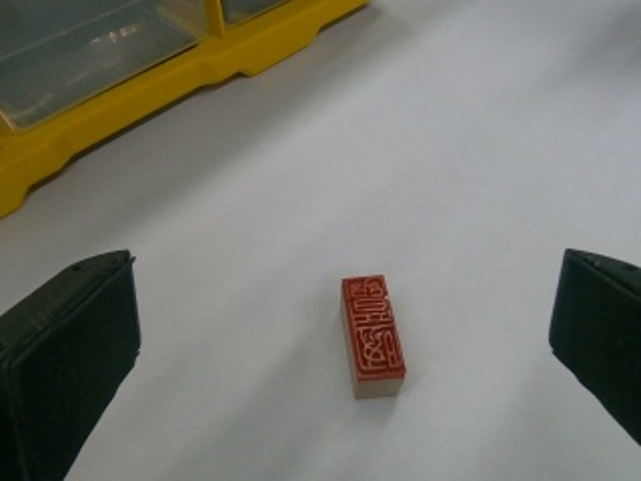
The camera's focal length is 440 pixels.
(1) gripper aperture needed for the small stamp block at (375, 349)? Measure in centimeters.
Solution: I'd estimate 1.6 cm.
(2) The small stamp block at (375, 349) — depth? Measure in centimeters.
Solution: I'd say 13.6 cm.
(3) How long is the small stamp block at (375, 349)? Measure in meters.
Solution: That's around 0.039 m.
